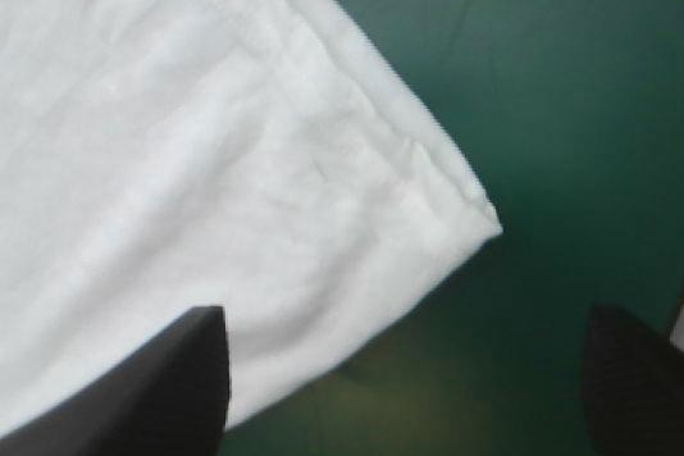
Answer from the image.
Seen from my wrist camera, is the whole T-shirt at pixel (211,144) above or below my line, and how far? 1.5 centimeters up in the tool frame.
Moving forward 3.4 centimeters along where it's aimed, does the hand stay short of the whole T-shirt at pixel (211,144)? Yes
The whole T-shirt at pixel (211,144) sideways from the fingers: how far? My estimate is 5.9 centimeters to the left.
